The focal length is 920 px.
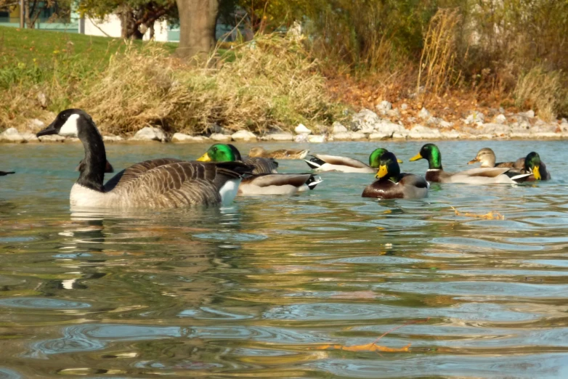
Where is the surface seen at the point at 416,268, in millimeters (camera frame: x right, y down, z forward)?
(794, 472, 5500)

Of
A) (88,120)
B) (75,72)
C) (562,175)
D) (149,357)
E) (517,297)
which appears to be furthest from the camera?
(75,72)

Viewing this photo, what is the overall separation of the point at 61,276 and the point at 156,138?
15.7 metres

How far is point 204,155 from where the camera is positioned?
40.4 ft

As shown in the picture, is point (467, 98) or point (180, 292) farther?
point (467, 98)

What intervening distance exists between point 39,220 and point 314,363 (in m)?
5.55

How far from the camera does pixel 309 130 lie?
2253 cm

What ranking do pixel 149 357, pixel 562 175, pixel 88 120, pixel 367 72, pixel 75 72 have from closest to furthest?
pixel 149 357
pixel 88 120
pixel 562 175
pixel 75 72
pixel 367 72

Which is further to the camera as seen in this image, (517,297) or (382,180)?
(382,180)

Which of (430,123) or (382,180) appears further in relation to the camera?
(430,123)

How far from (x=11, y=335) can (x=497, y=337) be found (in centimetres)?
193

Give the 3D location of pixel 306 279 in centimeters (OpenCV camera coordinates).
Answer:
(13, 50, 507)

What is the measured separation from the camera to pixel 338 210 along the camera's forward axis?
368 inches

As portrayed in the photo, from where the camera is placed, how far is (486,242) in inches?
265

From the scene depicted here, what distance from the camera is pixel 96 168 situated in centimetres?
905

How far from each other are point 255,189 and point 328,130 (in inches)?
489

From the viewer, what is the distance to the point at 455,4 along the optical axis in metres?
28.6

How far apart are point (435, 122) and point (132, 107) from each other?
881cm

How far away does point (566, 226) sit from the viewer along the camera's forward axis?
7.84 metres

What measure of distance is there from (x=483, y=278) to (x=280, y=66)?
20.2 meters

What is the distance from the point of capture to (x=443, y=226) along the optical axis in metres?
7.84

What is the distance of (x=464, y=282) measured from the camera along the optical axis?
4.97 m

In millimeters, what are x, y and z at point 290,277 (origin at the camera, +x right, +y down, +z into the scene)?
(39, 493, 5137)
